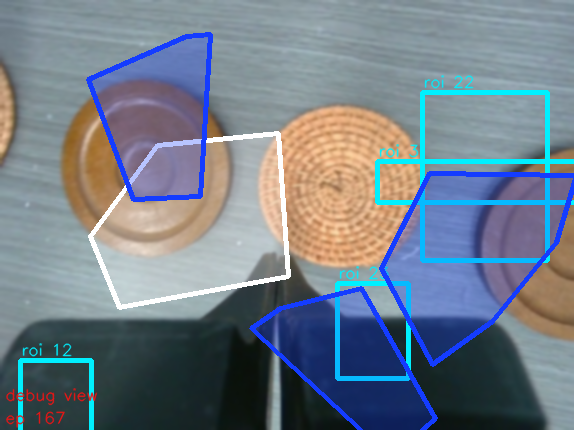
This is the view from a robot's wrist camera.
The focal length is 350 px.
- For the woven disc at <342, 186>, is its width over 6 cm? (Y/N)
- Y
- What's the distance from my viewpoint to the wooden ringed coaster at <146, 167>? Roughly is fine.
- Estimated at 22 cm.
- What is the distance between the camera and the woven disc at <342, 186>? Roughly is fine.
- Roughly 21 cm from the viewpoint.
